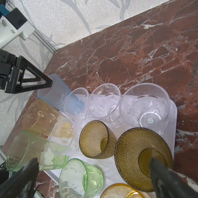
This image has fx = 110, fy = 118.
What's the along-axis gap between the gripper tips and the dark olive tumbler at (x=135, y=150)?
Roughly 9.7 cm.
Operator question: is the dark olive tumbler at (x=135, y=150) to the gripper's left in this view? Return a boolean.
false
